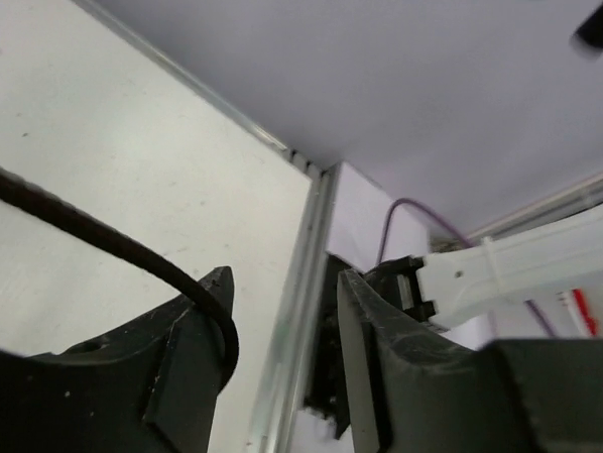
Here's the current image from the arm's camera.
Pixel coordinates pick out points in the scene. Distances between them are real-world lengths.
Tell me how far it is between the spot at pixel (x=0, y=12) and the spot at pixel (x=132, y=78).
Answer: 128 millimeters
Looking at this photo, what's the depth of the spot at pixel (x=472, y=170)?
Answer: 633 millimeters
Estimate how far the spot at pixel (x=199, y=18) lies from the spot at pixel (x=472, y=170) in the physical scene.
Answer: 459 millimeters
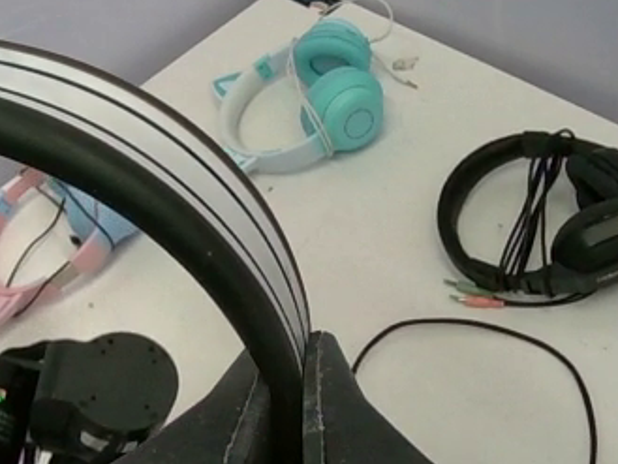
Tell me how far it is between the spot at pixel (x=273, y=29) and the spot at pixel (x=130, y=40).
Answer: 183 millimeters
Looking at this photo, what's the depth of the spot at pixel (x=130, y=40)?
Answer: 956 millimeters
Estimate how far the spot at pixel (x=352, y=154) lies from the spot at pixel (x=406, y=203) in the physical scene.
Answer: 95 millimeters
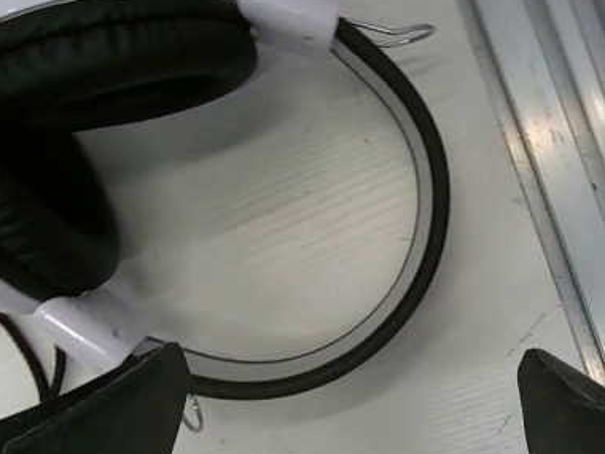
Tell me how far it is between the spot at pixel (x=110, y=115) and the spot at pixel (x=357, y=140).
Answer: 98 millimeters
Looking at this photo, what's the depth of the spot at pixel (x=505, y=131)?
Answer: 265 millimeters
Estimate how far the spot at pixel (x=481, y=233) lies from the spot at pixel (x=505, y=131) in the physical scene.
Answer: 45 millimeters
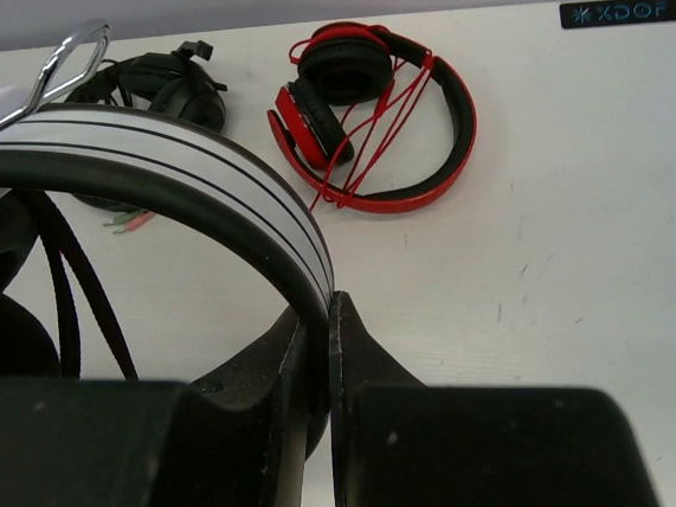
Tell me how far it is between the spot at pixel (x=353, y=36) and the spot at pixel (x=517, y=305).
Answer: 274 millimeters
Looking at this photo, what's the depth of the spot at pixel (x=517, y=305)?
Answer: 393 millimeters
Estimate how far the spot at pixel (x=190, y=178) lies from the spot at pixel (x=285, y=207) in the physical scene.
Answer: 27 millimeters
